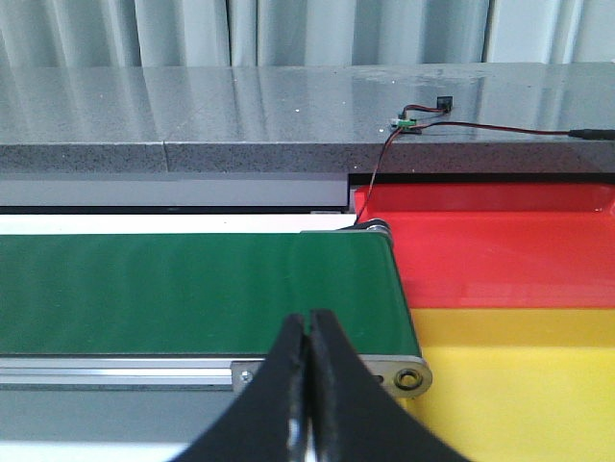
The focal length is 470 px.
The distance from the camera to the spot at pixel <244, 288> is 0.335m.
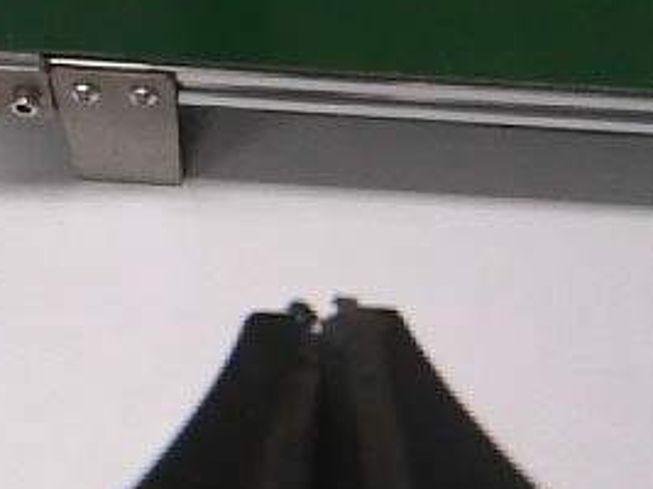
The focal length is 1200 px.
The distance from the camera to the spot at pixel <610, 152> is 0.395m.
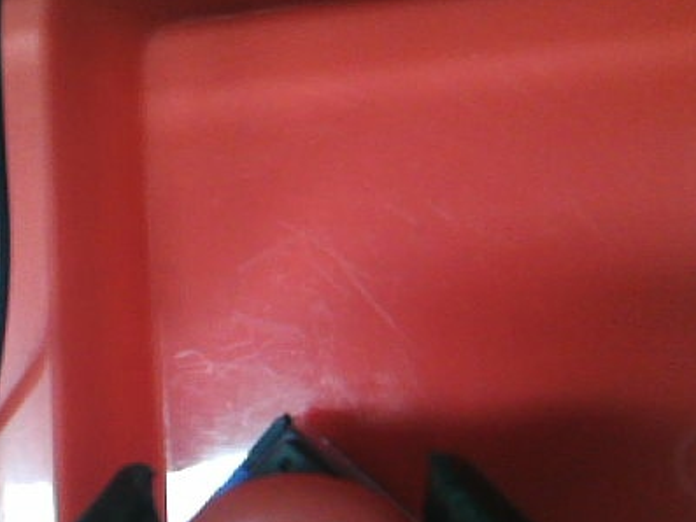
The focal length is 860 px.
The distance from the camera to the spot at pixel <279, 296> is 0.190m.
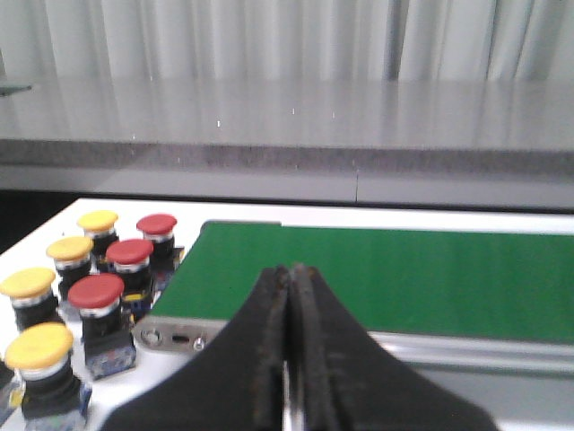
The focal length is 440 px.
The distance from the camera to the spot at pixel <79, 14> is 1.079m.
